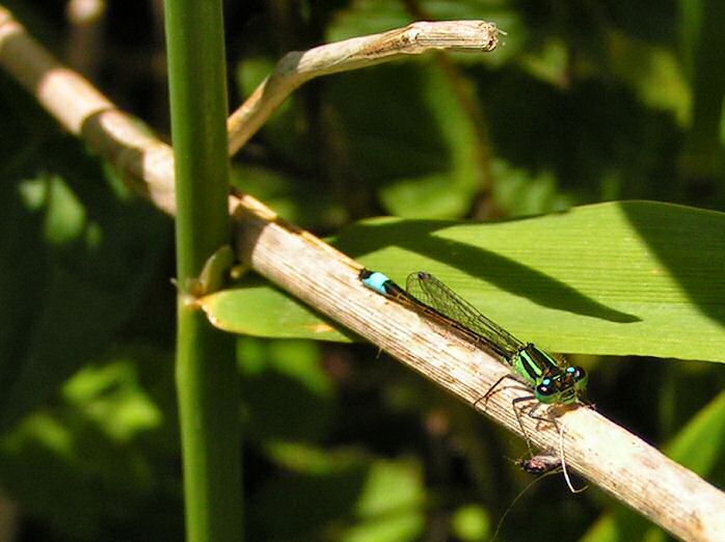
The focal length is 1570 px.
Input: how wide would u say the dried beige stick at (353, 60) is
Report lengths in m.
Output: 0.003m
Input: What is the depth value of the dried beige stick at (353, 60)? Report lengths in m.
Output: Around 0.177m.
